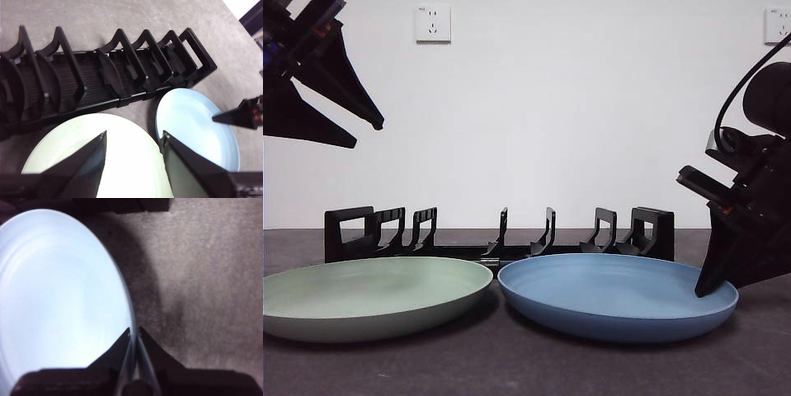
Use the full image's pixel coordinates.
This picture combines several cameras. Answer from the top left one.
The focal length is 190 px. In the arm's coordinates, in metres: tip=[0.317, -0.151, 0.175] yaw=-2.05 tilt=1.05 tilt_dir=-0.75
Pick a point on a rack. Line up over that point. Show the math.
Rack: pixel (107, 78)
Spot straight below the gripper: (82, 190)
Error right in the picture: about 0.009 m
Error up in the picture: about 0.177 m
Picture right, in the arm's axes = (cos(yaw), sin(yaw)) = (cos(-2.05), sin(-2.05)) = (-0.461, -0.887)
Picture up, in the arm's axes = (-sin(yaw), cos(yaw)) = (0.887, -0.461)
Move = error right * picture right + error up * picture up = 0.009 * (-0.461, -0.887) + 0.177 * (0.887, -0.461) = (0.153, -0.090) m
New position = tip + move = (0.317, -0.151) + (0.153, -0.090) = (0.470, -0.241) m
Distance to move = sqrt(0.153^2 + (-0.090)^2) = 0.178 m
Already lined up (within 0.02 m)? 0.178 >= 0.02, so no
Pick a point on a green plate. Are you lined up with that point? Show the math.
Green plate: pixel (123, 164)
Spot straight below the gripper: (82, 190)
Error right in the picture: about 0.055 m
Error up in the picture: about 0.039 m
Picture right, in the arm's axes = (cos(yaw), sin(yaw)) = (cos(-2.05), sin(-2.05)) = (-0.461, -0.887)
Picture up, in the arm's axes = (-sin(yaw), cos(yaw)) = (0.887, -0.461)
Move = error right * picture right + error up * picture up = 0.055 * (-0.461, -0.887) + 0.039 * (0.887, -0.461) = (0.009, -0.067) m
New position = tip + move = (0.317, -0.151) + (0.009, -0.067) = (0.326, -0.218) m
Distance to move = sqrt(0.009^2 + (-0.067)^2) = 0.068 m
Lined up (within 0.02 m)? 0.068 >= 0.02, so no
